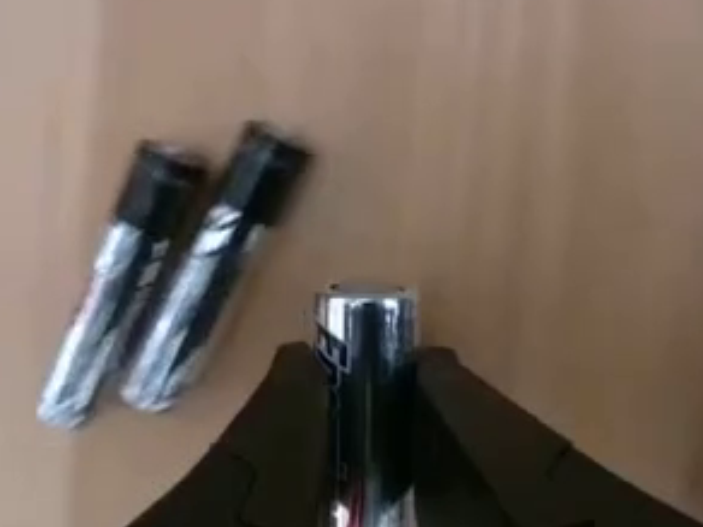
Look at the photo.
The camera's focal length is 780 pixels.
Check the length of the silver-and-black battery seen at (164,184). Give it in cm.

4.4 centimeters

need distance the silver-and-black battery seen at (164,184) to the thin dark battery seen at (367,314)
Give it in cm.

3.3 centimeters

The thin dark battery seen at (367,314) is how far from the camera in cm?

9.5 centimeters

Find the distance between the silver-and-black battery seen at (164,184) and the camera. Give it in cm.

10.6 centimeters

